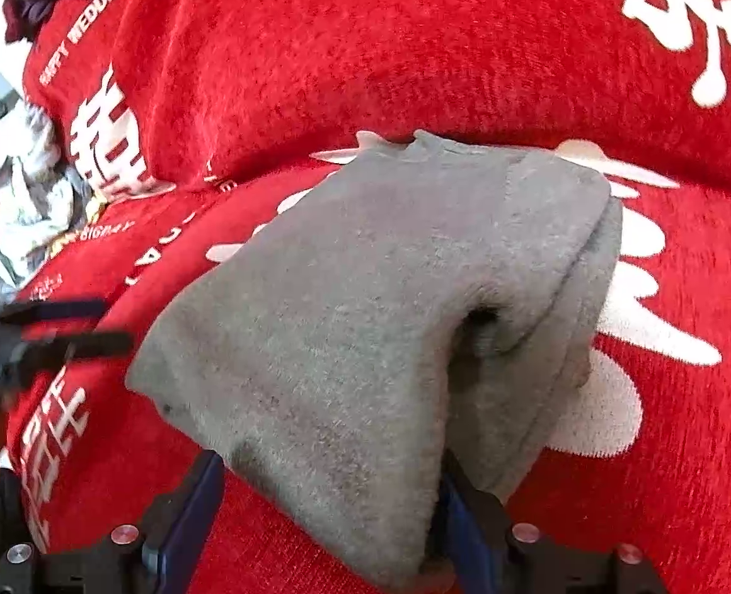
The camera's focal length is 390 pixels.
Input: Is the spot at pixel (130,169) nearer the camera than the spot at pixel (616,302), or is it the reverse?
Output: spot at pixel (616,302)
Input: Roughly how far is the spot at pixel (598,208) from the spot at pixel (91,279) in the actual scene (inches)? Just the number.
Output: 23.2
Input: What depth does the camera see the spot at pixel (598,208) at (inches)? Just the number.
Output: 7.4
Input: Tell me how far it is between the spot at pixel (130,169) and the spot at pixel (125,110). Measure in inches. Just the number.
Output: 4.7
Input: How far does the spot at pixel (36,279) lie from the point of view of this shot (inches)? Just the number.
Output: 22.8
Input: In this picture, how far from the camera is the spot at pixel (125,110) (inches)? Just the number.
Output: 18.7
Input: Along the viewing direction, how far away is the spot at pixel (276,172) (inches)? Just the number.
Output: 18.4
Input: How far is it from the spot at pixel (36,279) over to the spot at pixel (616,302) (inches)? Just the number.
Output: 35.0
